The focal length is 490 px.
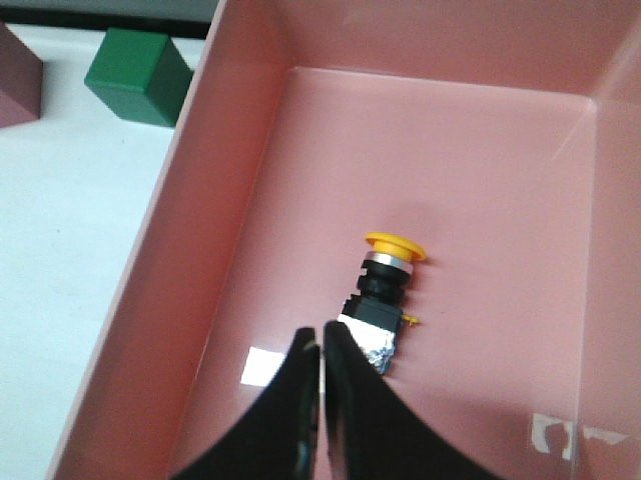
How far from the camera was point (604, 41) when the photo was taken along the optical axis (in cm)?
28.6

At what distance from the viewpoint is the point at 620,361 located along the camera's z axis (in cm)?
23.8

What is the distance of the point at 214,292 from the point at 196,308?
2.2cm

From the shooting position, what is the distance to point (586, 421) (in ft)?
0.846

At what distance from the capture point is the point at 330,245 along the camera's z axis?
322 mm

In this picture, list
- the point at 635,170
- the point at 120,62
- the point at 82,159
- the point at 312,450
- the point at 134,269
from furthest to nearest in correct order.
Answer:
the point at 82,159
the point at 120,62
the point at 635,170
the point at 134,269
the point at 312,450

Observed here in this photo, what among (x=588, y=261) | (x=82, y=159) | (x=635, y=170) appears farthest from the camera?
(x=82, y=159)

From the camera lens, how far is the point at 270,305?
0.313 metres

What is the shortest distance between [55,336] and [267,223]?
0.525 feet

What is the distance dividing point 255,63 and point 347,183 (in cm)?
9.7

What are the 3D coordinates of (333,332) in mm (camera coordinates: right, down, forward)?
(3, 23, 108)

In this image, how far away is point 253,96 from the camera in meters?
0.319

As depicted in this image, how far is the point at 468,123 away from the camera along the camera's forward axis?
337 millimetres

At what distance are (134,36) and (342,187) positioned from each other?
0.582ft

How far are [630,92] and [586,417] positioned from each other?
181mm

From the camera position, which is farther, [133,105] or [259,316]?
[133,105]

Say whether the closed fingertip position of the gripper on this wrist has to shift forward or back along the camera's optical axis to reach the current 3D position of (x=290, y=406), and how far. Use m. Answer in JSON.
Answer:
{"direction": "back", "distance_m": 0.038}

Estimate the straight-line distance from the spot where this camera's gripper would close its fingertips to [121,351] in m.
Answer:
0.148

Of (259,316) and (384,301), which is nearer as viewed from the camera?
(384,301)

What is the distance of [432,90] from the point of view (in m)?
0.350

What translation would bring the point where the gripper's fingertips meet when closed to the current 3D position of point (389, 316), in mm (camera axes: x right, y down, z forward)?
(37, 17, 156)

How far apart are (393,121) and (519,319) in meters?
0.154

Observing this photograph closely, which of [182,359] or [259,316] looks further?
[259,316]

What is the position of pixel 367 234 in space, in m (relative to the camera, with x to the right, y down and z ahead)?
(0.030, 0.004, 0.293)

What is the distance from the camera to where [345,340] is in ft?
0.336

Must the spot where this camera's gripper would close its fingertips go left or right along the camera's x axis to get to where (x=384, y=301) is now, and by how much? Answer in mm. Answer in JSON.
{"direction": "right", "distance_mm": 35}

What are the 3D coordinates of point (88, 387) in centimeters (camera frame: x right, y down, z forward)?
(-9.7, 6.8, 21.1)
